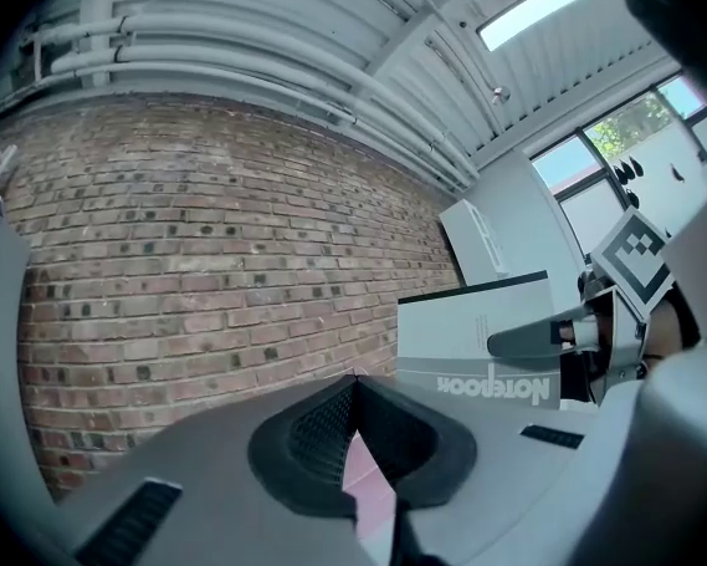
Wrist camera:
line length the point at <421, 271> to the notebook near <475, 338> (centimeters) ... 100.6
camera range to the notebook near <475, 338> (centimeters) ... 17.9
distance from camera to the point at <421, 271> (centimeters) ... 113.1
depth of the point at <231, 399> (centimeters) ... 41.3
the point at <265, 207>/the point at <242, 305> closer to camera ... point at <242, 305>
closer to viewer the point at <510, 388> vs the point at <363, 433> ... point at <363, 433>
